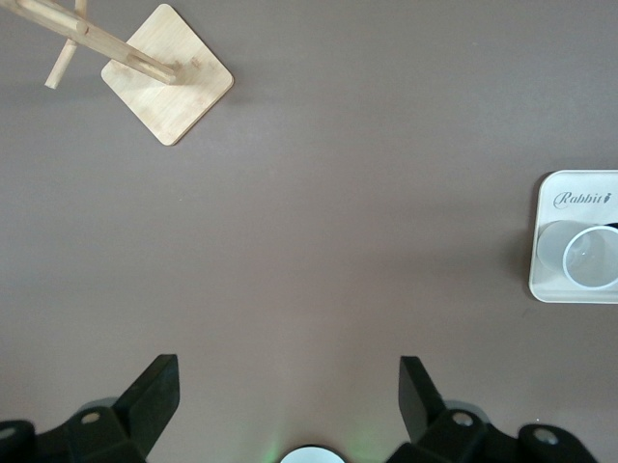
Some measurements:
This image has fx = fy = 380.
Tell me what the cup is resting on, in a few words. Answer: a white tray
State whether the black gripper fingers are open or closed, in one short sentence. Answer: The gripper fingers are open.
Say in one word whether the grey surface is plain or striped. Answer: Plain
What is the direct line distance between the spot at pixel [350, 33] and the spot at pixel [401, 335]? Measure in inches. Roughly is fine. Write numbers in words. Answer: twenty inches
